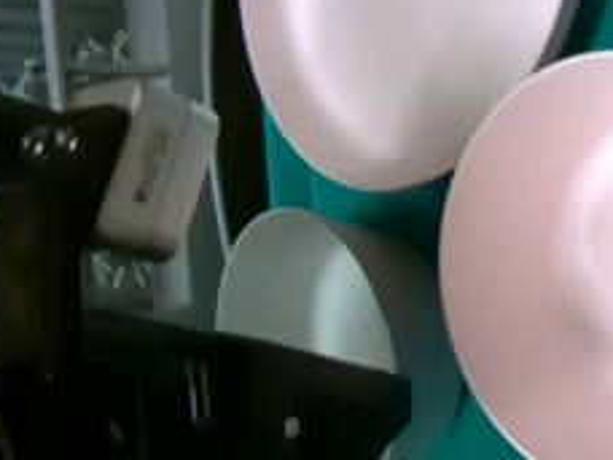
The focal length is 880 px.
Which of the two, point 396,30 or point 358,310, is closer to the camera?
point 396,30

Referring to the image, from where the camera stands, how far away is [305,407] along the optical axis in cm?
23.1

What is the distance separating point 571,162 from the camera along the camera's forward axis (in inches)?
10.38

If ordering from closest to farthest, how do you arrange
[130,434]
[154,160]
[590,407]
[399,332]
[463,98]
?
[130,434] < [154,160] < [590,407] < [399,332] < [463,98]

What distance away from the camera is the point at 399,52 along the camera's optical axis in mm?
347

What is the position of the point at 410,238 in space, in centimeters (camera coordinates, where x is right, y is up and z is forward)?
(4.2, -0.3, 34.8)

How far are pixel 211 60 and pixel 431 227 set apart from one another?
13.3 cm

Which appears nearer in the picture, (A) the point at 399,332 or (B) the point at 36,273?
(B) the point at 36,273

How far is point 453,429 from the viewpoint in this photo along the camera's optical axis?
337 millimetres

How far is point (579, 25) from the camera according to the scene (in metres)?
0.279

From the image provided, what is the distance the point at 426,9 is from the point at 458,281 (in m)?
0.119

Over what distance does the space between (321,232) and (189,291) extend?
2.73 inches

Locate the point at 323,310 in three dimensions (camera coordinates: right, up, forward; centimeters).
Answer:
(0.9, -3.6, 39.3)

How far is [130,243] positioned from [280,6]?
0.195 meters

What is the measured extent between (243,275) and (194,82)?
0.295ft

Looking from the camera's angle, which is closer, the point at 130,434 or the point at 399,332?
the point at 130,434

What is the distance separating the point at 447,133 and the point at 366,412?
0.120 metres

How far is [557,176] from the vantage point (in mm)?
266

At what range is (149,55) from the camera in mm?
395

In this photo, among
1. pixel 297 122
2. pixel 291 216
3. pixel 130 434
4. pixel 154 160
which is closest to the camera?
pixel 130 434

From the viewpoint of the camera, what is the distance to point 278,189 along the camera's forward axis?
1.327 ft

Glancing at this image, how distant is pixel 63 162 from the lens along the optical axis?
220mm

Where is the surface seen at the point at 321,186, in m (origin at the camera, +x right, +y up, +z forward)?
(0.008, 0.019, 0.396)
